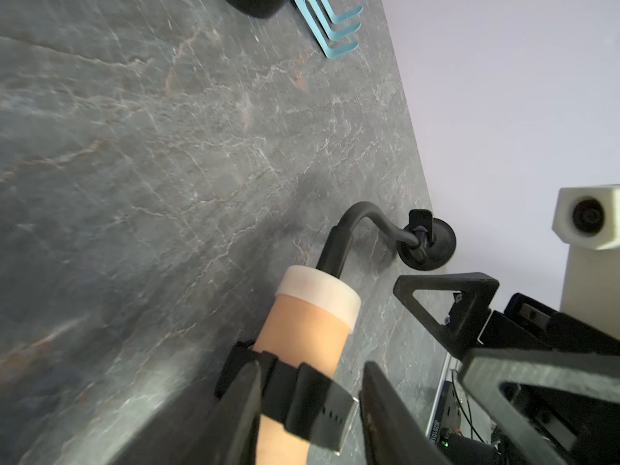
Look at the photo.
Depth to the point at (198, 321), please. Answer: 5.3 inches or so.
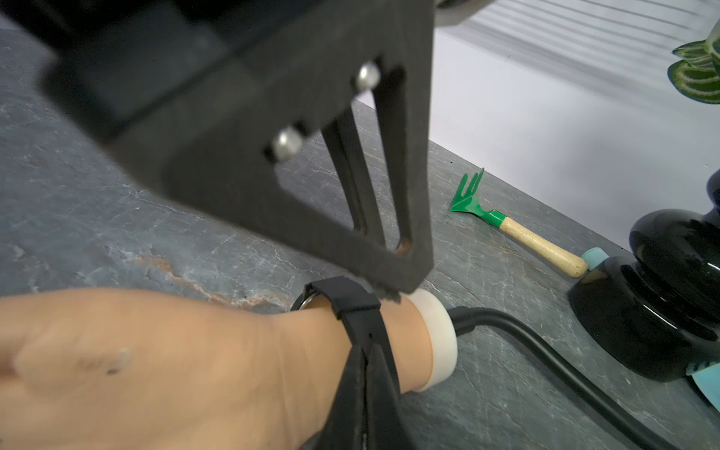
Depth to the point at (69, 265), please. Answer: 5.8 inches or so.
